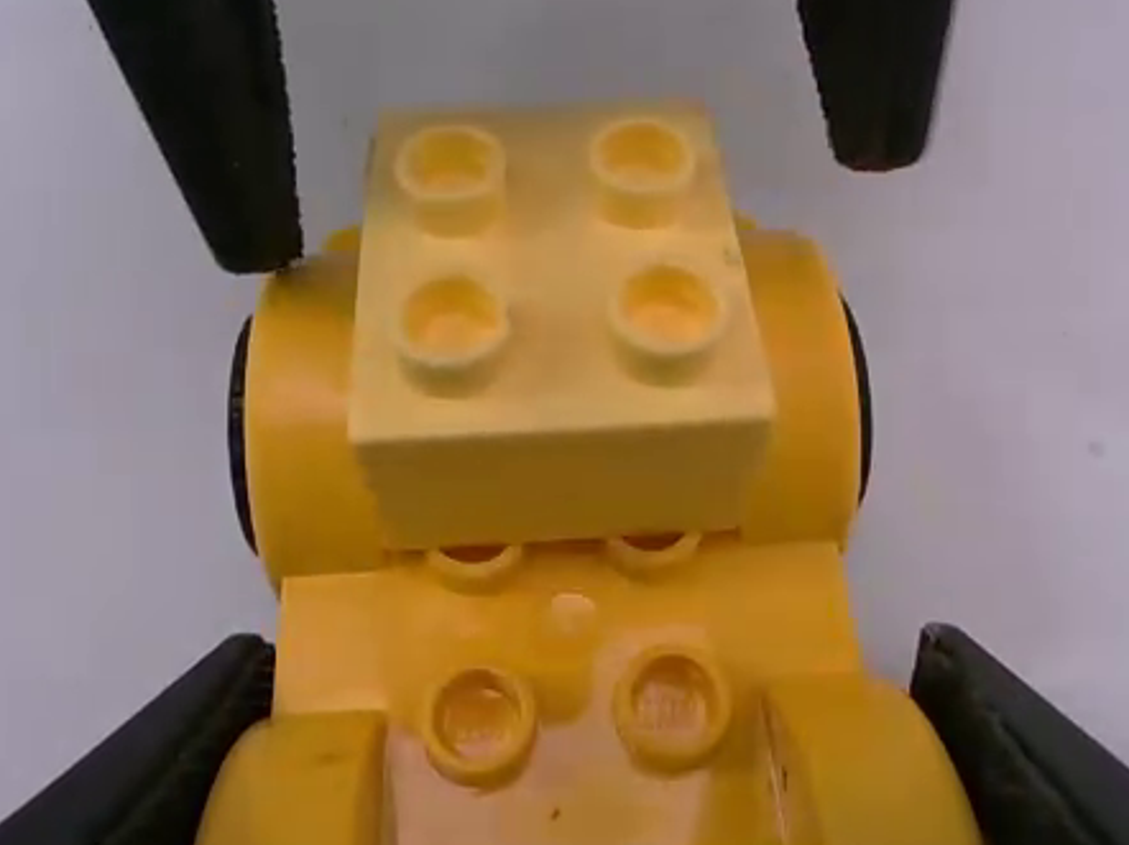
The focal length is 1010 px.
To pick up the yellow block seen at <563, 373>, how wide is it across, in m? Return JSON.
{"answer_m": 0.031}
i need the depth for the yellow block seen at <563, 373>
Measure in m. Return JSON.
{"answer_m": 0.075}
